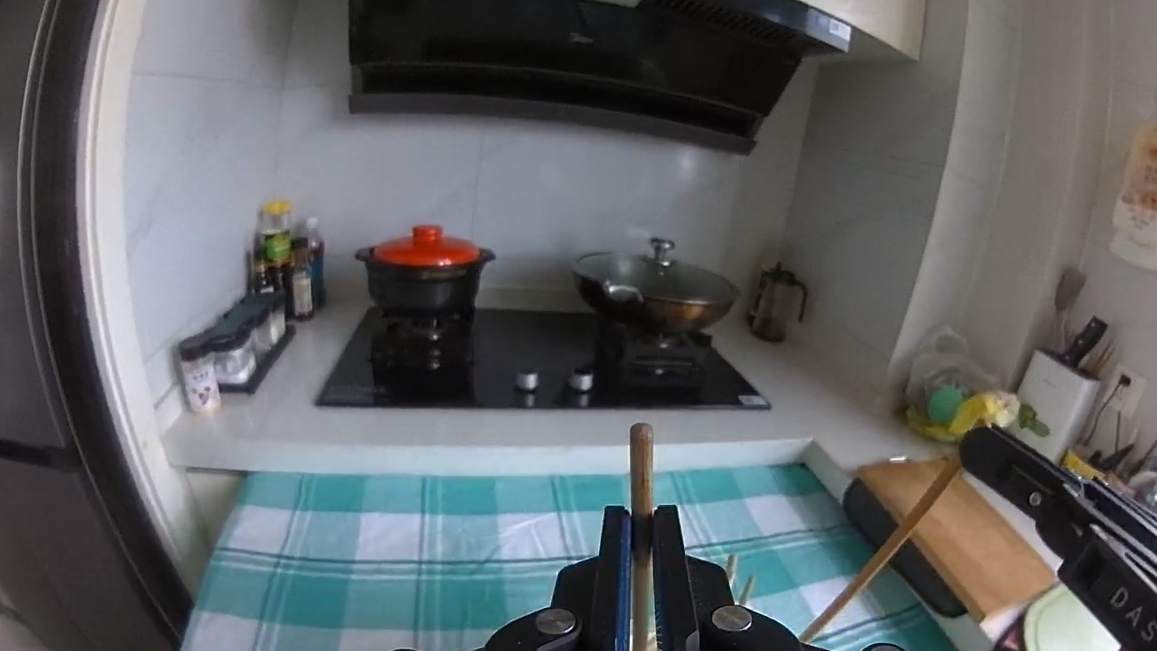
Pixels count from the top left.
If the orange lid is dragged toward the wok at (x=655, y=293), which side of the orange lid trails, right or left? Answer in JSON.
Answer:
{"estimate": "left"}
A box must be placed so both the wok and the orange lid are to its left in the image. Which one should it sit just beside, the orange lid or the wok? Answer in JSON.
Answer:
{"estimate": "the wok"}
